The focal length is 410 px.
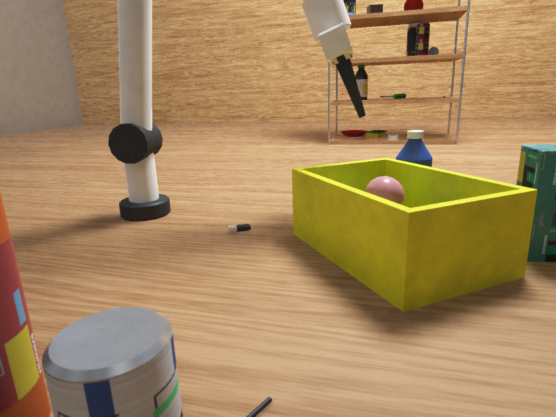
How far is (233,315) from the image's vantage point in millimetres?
473

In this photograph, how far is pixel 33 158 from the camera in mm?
1809

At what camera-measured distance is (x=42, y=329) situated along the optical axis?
1.506 feet

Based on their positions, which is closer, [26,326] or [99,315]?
[99,315]

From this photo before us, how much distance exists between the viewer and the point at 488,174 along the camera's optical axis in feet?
3.784

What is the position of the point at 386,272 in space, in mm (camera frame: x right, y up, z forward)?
(130, -76, 486)

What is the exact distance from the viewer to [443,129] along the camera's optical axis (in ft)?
7.761

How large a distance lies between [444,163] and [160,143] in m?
0.930

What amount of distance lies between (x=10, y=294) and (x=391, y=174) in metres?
0.623

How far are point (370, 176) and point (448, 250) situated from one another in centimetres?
30.4

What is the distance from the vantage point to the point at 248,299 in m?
0.507

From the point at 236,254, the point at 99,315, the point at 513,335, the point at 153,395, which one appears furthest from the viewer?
the point at 236,254

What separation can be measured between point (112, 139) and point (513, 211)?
702 mm

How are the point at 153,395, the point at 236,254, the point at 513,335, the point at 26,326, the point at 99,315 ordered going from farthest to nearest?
the point at 236,254 > the point at 513,335 > the point at 26,326 > the point at 99,315 > the point at 153,395

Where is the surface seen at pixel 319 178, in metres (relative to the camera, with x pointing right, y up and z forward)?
(0.063, 0.046, 0.616)

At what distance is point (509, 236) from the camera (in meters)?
0.508

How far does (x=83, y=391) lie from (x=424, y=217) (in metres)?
0.361

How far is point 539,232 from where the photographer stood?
57.2 centimetres

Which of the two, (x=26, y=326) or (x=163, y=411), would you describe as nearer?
(x=163, y=411)

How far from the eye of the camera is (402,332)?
42.8cm

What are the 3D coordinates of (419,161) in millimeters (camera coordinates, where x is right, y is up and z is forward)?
(264, 88, 757)

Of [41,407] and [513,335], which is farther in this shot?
[513,335]

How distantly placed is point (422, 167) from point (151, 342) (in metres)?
0.554
